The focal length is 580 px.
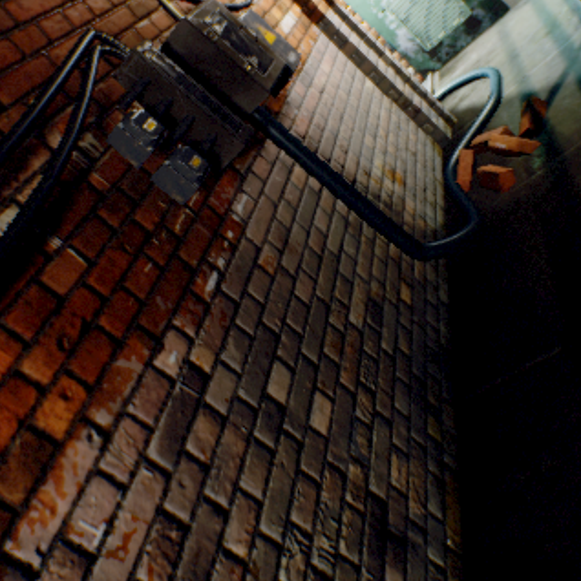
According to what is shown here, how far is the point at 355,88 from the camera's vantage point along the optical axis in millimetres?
3843

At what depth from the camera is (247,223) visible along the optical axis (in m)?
2.26

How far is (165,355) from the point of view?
1.70 metres

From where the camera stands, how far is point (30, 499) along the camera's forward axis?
1.30 meters

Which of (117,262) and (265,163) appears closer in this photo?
(117,262)

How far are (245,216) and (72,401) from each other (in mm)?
1042

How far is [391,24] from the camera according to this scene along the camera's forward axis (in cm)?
548

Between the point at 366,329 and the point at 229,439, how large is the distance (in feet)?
2.98

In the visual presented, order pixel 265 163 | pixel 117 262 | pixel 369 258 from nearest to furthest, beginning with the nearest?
1. pixel 117 262
2. pixel 265 163
3. pixel 369 258

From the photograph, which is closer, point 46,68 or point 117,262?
point 117,262

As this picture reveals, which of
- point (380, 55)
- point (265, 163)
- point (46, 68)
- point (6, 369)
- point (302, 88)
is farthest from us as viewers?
point (380, 55)

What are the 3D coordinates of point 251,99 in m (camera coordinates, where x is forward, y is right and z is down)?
(2.43, -0.17, -0.83)

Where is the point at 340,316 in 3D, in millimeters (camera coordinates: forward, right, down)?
(2371, 206, 90)

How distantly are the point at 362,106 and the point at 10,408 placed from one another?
9.95ft

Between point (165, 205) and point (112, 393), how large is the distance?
2.31 ft

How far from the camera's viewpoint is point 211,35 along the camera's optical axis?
232cm

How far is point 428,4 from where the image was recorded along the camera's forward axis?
17.1 feet

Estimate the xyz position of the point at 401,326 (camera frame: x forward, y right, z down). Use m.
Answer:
(2.64, 0.50, 0.14)

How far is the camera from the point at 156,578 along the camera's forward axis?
1.41 meters

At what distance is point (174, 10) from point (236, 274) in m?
1.32

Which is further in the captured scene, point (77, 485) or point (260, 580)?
point (260, 580)

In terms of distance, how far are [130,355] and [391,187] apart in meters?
2.18

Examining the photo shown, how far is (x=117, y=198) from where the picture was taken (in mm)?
1848
